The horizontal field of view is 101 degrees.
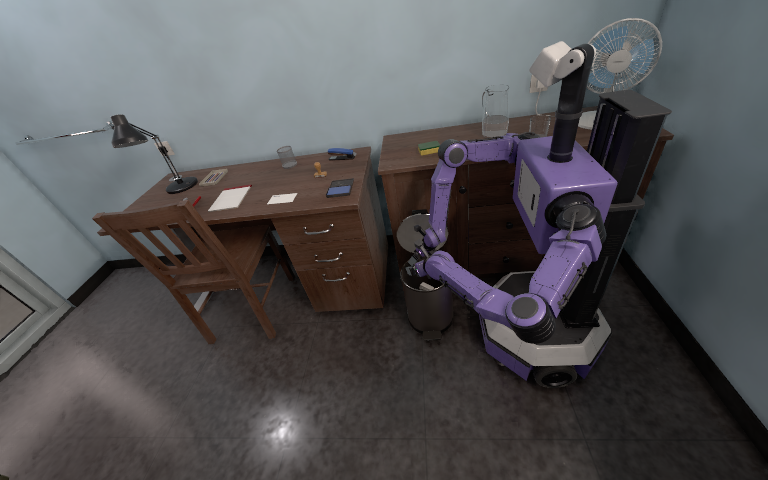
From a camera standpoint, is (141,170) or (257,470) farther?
(141,170)

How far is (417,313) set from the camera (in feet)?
5.16

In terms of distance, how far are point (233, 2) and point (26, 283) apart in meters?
2.23

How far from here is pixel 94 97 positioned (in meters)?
1.73

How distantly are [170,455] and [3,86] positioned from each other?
2131 mm

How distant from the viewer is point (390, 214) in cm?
160.1

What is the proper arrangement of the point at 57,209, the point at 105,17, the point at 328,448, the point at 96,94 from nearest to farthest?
the point at 328,448
the point at 105,17
the point at 96,94
the point at 57,209

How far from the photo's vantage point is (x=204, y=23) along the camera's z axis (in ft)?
4.87

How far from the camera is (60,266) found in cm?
224.0

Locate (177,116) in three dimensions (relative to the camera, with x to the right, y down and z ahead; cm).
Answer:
(-115.2, -68.9, 177.3)

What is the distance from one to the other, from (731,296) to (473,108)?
4.248ft

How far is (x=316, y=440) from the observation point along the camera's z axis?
1.36 meters

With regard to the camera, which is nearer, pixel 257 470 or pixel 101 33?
pixel 257 470

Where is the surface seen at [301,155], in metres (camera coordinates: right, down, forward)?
(-0.488, -0.500, 1.880)

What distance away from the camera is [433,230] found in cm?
129.4

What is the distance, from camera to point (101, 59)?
160.9 cm

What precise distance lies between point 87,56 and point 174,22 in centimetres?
53.6

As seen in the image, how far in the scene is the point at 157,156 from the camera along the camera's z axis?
1.94 meters

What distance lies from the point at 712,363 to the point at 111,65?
119.80 inches

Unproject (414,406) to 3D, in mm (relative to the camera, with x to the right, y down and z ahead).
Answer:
(134, 732, 1398)

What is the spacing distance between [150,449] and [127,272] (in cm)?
164.4

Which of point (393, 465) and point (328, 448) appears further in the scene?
point (328, 448)

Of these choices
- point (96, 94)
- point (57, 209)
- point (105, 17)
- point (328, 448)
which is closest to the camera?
point (328, 448)
